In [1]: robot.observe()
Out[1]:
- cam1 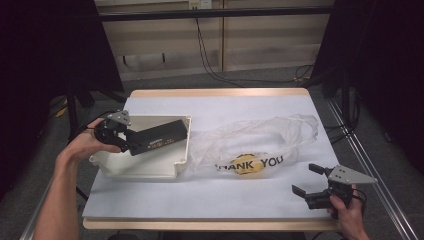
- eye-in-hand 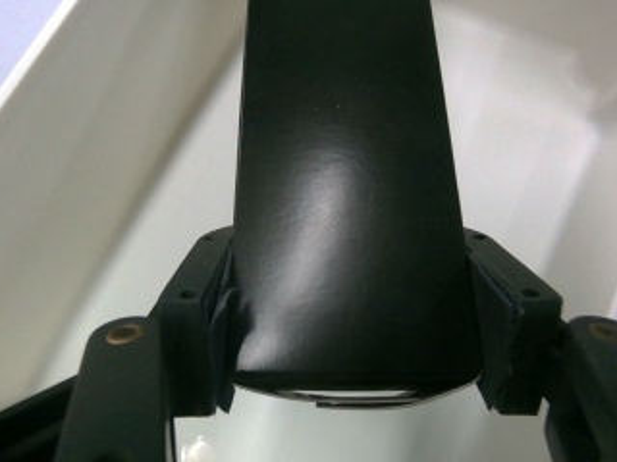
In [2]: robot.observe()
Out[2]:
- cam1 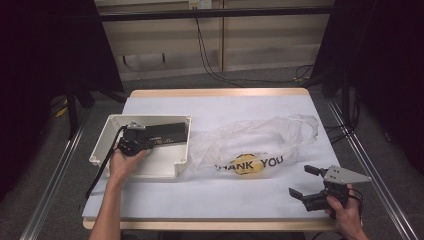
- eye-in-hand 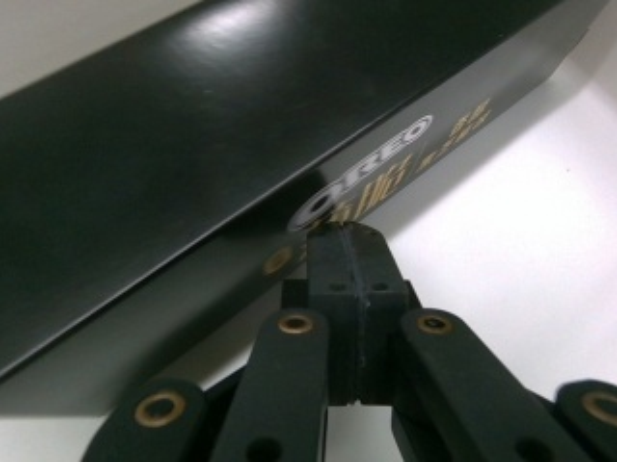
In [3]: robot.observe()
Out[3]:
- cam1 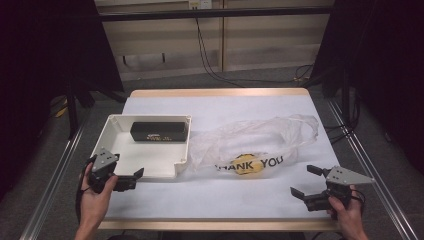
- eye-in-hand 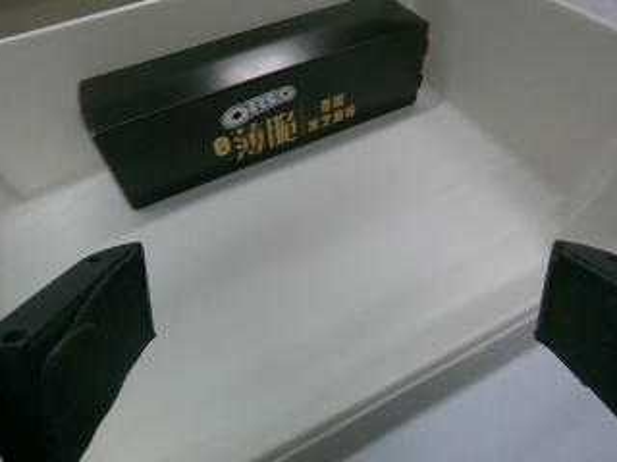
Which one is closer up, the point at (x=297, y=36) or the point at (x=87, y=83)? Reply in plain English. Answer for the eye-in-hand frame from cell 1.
The point at (x=297, y=36), by the look of it.
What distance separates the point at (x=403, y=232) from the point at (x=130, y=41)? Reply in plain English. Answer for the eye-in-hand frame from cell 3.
I get 174 millimeters.
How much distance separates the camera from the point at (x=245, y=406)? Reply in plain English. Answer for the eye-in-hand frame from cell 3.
It's about 163 millimeters away.
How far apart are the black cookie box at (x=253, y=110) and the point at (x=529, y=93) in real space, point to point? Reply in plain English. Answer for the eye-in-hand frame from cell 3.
roughly 140 millimeters
